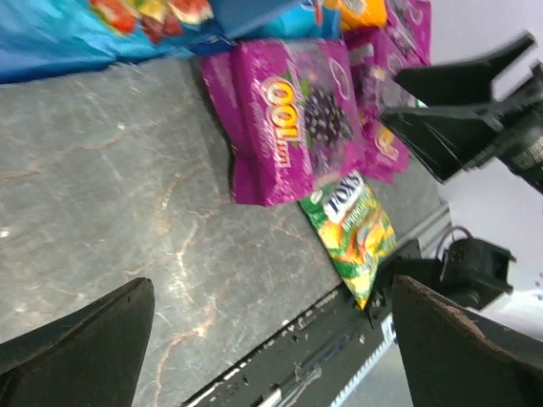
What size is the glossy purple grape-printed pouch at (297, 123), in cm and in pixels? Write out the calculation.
Real size ≈ 13.3 cm
Opposite edges: (296, 42), (299, 200)
Size in pixels = sqrt((299 - 296)^2 + (200 - 42)^2) = 158 px
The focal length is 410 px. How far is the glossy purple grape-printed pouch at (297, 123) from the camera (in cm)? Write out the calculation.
Depth = focal length * real size / size in pixels = 410 * 13.3 / 158 = 34.5 cm
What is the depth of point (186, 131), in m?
0.334
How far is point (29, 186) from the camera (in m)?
0.242
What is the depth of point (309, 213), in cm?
44.6
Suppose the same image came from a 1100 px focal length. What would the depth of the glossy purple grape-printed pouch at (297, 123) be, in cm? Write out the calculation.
Depth = focal length * real size / size in pixels = 1100 * 13.3 / 158 = 92.6 cm
